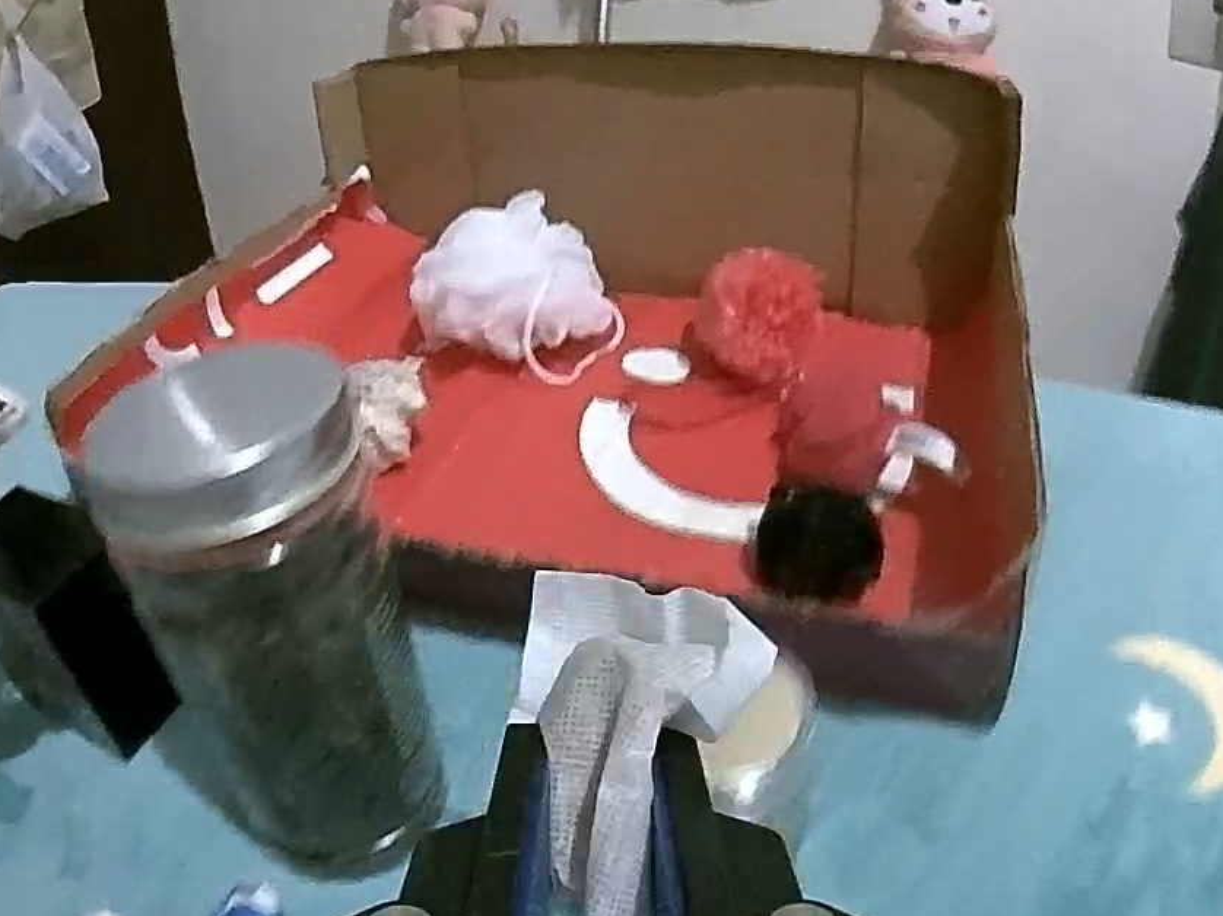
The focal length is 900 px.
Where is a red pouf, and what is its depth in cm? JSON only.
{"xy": [759, 307], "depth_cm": 37.6}
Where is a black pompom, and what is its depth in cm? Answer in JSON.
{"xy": [818, 540], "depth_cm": 27.2}
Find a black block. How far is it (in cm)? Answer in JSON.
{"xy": [59, 598], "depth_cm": 21.7}
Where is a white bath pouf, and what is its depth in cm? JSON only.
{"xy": [504, 277], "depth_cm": 39.4}
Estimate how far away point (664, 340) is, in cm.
43.9
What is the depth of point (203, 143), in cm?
162.0
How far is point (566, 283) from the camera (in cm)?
41.0
